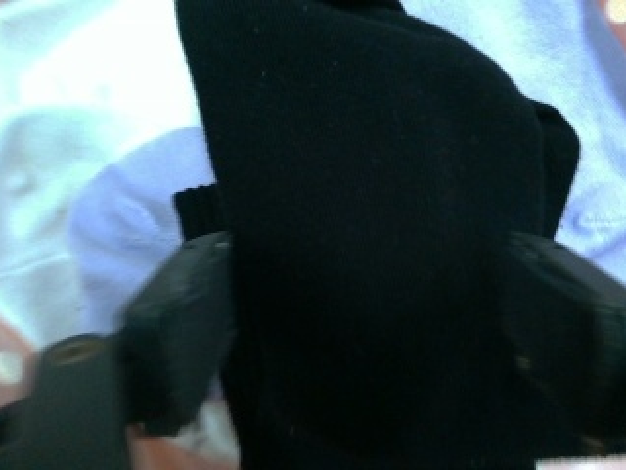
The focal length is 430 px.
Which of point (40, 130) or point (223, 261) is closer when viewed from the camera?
point (223, 261)

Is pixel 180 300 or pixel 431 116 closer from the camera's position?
pixel 180 300

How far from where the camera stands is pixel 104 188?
4.97 inches

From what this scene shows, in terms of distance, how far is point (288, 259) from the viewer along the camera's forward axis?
10.1 cm

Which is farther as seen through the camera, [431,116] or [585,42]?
[585,42]

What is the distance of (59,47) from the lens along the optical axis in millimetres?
133

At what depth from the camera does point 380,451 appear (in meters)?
0.107

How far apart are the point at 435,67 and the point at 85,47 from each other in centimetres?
10.8

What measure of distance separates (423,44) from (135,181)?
0.292 ft

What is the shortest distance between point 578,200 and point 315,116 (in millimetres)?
95

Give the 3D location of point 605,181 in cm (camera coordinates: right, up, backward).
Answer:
(9.7, 1.8, -13.7)

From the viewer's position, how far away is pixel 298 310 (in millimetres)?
102

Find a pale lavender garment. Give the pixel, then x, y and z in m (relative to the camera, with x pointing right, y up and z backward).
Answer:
(621,177), at (0.102, 0.019, -0.136)

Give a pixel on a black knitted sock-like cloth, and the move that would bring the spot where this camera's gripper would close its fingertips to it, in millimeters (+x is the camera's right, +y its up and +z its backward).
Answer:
(376, 196), offset (2, 16, 10)

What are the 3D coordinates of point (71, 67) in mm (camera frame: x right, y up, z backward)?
(-74, 52, -133)

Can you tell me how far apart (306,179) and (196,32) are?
47 mm

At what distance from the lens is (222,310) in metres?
0.086

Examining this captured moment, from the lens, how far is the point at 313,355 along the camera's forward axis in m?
0.103

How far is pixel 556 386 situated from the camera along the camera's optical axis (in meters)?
0.071
